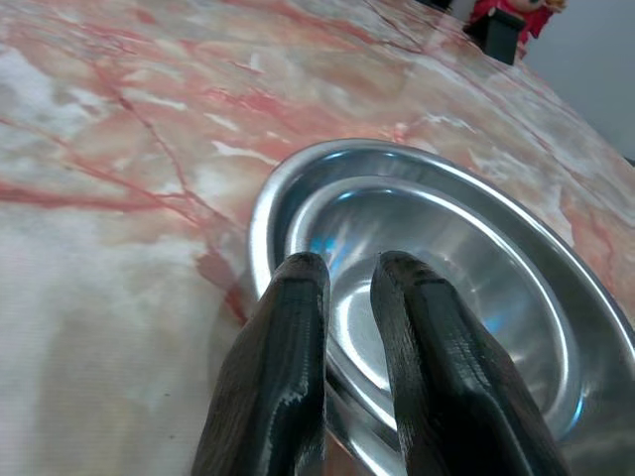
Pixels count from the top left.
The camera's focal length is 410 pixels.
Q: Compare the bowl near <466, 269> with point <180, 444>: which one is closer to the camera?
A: Point <180, 444> is nearer the lens.
